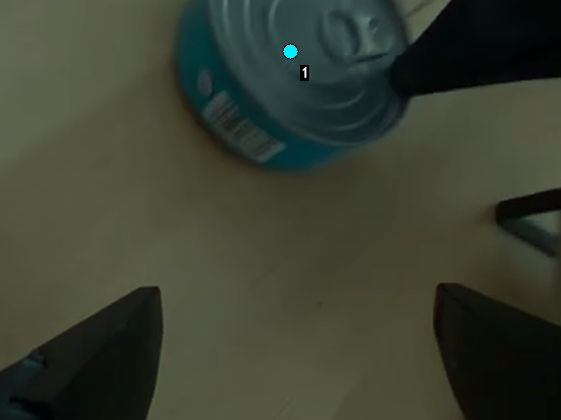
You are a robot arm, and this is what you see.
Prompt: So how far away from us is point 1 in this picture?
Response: 0.173 m

